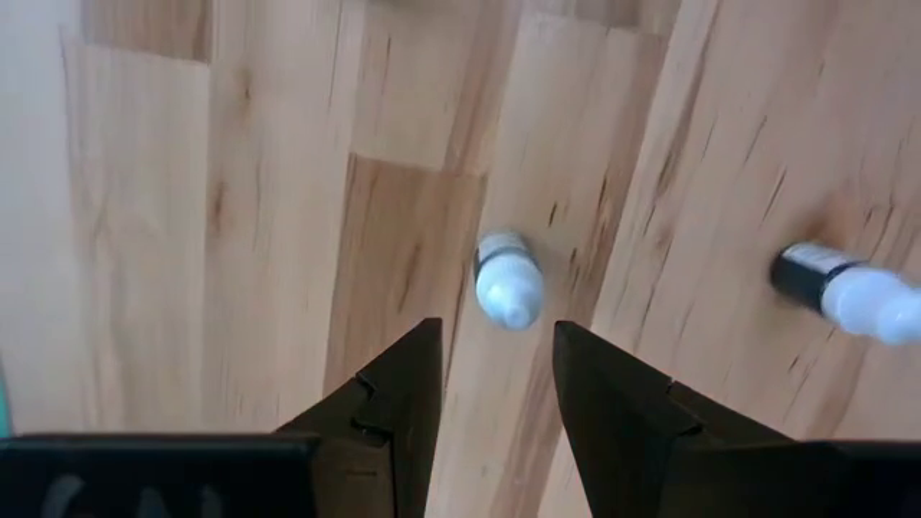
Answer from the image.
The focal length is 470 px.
the small dark food coloring bottle depth along approach from the jaw tips	1.6 cm
the small dark food coloring bottle above/below tool axis (wrist cam)	Up: 0.6 cm
the small dark food coloring bottle left or right of hand	Right
